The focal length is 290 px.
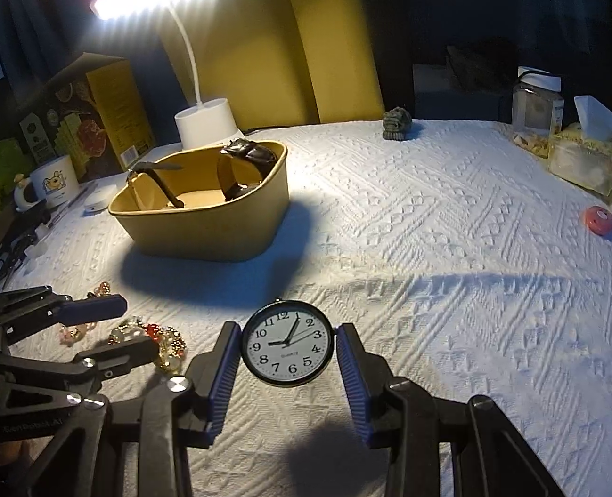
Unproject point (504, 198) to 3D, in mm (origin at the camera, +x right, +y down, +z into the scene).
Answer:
(188, -47, 223)

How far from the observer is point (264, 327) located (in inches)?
4.69

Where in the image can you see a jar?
[534, 112]

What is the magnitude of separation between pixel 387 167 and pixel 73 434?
1.049 feet

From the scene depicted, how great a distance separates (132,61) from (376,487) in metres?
0.690

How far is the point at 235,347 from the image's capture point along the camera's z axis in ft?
0.350

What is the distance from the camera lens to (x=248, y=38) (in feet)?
1.170

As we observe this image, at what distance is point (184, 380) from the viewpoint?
0.244ft

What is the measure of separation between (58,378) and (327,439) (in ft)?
0.447

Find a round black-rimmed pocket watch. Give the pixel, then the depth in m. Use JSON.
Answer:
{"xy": [288, 349], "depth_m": 0.112}

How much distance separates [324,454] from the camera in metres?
0.108

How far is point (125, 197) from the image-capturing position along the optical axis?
0.799 feet

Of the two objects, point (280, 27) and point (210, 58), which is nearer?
point (280, 27)

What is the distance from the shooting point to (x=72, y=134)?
0.389 metres

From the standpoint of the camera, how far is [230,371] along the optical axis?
0.094m

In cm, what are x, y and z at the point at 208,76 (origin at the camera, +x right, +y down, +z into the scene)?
(-15.8, -29.2, 40.2)

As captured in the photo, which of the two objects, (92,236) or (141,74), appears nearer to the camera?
(92,236)

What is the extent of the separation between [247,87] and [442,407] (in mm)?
487

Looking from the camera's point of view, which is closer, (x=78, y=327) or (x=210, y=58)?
(x=78, y=327)
